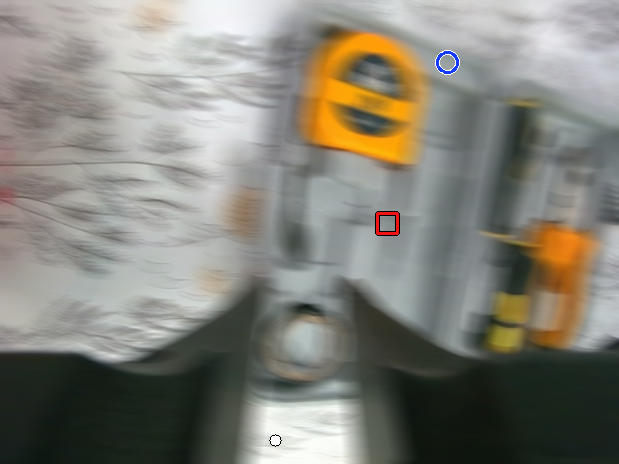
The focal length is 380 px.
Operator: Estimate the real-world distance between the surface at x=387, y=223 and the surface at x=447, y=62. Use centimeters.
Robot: 9.6 cm
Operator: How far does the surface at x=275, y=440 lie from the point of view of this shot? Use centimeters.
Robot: 22.4 cm
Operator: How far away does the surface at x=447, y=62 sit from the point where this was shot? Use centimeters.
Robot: 21.0 cm
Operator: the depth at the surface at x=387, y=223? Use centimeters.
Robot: 21.8 cm
